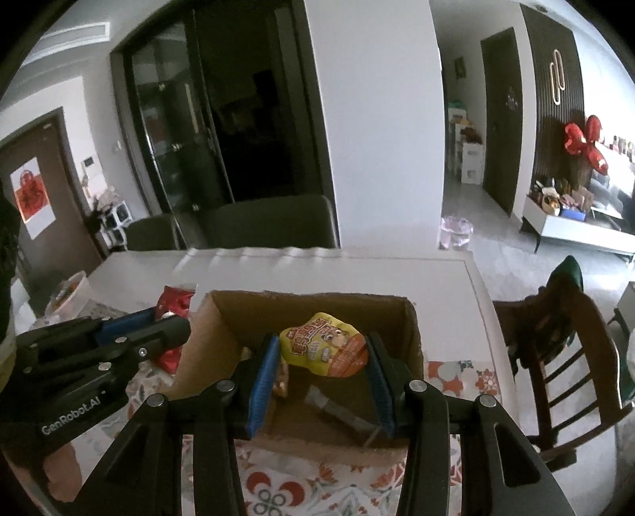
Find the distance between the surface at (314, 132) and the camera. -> 3.5 feet
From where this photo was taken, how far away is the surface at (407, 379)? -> 0.3 feet
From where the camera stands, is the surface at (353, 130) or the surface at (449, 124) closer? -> the surface at (353, 130)
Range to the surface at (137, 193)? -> 5.0 feet
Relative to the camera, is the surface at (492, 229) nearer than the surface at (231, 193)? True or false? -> false
